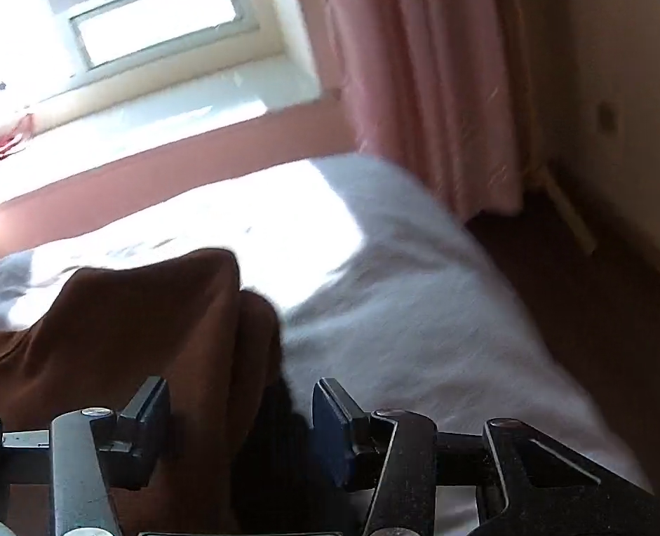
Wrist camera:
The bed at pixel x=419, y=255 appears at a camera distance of 22 in.
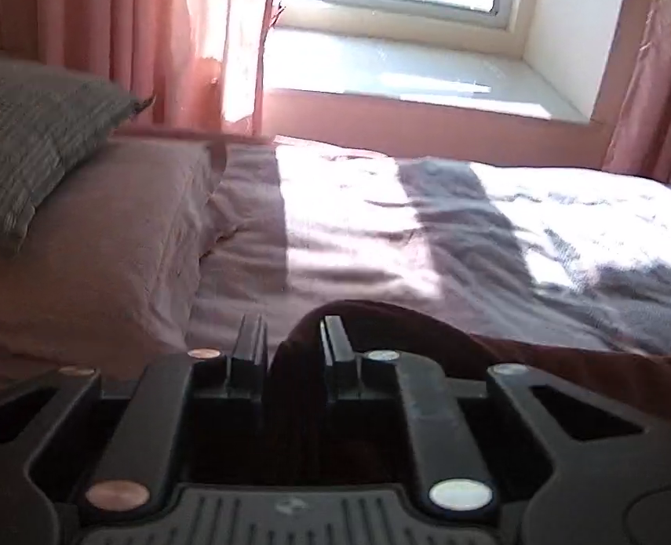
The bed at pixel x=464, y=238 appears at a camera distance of 40 in.
